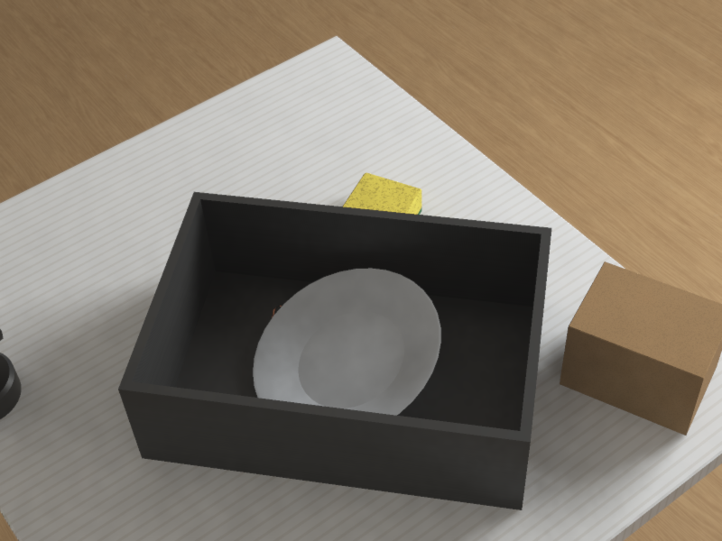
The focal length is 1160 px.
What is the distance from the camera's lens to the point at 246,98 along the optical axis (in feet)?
5.002

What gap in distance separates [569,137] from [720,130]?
12.74 inches

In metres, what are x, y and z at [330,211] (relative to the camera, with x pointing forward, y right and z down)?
(1.217, -0.032, -0.062)

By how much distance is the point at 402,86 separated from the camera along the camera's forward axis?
264.3 centimetres

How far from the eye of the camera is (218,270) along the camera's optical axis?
1.323 metres

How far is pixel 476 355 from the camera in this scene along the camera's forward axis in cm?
123.1

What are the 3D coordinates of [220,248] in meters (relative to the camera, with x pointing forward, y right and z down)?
(1.292, -0.156, -0.025)

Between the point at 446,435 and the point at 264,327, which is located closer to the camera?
the point at 446,435

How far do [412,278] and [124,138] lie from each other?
57.06 inches

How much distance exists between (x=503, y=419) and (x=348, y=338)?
181mm

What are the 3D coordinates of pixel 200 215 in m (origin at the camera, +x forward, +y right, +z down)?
(1.244, -0.171, -0.059)

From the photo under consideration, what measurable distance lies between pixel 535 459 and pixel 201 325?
0.389 meters

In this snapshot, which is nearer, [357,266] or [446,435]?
[446,435]

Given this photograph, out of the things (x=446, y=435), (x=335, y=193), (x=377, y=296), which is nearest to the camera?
(x=446, y=435)

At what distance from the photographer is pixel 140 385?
108.0 centimetres

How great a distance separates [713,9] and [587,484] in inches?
76.82

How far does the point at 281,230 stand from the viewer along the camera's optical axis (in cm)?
125.1

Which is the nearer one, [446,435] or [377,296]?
[446,435]

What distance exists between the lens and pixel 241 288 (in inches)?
51.41

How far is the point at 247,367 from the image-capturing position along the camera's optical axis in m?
1.234

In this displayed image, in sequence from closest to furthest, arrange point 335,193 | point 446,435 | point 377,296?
point 446,435 → point 377,296 → point 335,193

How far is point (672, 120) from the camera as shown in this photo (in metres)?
2.530

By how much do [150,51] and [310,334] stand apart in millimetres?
1694
